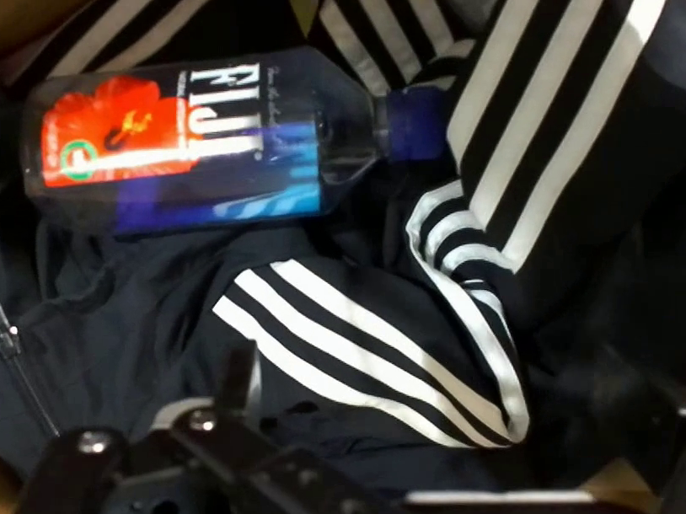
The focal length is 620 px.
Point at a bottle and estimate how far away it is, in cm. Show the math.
Location: (211, 143)
Opposite edges: (224, 60), (243, 221)
Apparent size = √((243 − 224)² + (221 − 60)²) = 162 px
True size ≈ 6.9 cm
Depth = focal length × true size / apparent size = 620 × 6.9 / 162 = 26.4 cm
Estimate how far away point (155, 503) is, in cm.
11.3
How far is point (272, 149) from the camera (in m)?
0.249
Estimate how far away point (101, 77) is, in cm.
26.3
